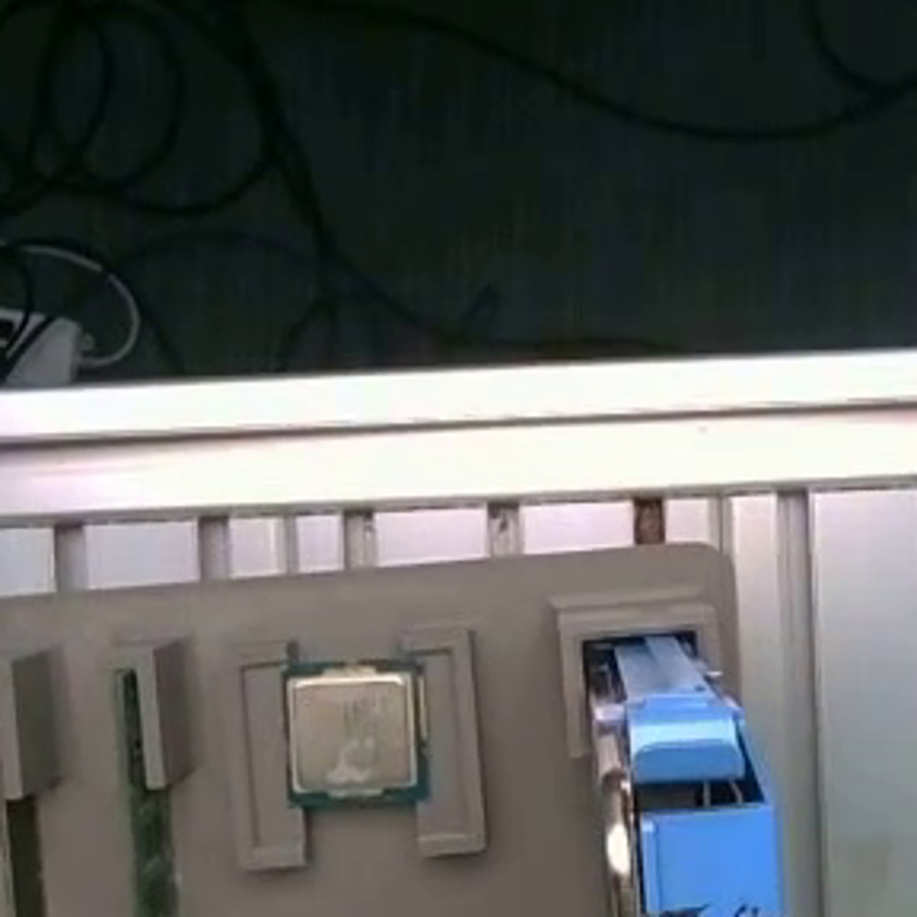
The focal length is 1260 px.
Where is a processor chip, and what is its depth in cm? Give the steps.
Location: (355, 714)
Edges: (353, 662), (359, 799)
Size in pixels = √((359 - 353)² + (799 - 662)²) = 137 px
True size ≈ 3.6 cm
Depth = focal length × true size / size in pixels = 1260 × 3.6 / 137 = 33.1 cm
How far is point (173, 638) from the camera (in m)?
0.33
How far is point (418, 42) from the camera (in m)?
1.14
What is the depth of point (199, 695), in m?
0.33
